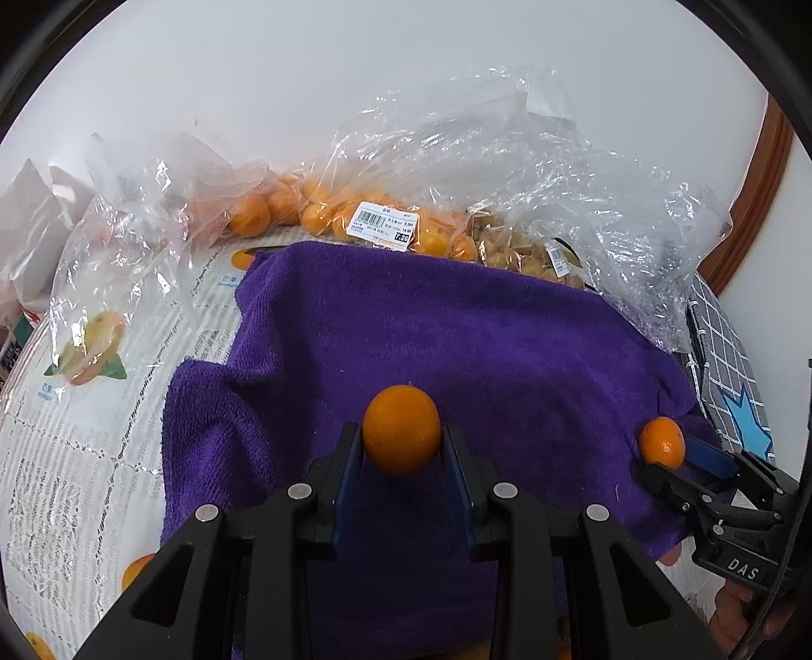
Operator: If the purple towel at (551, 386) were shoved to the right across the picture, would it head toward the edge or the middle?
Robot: The edge
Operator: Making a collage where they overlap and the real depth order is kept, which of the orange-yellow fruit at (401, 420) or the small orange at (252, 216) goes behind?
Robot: The small orange
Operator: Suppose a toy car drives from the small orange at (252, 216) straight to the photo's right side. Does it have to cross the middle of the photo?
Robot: Yes
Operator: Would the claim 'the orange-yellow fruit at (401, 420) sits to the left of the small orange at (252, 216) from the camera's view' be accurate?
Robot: No
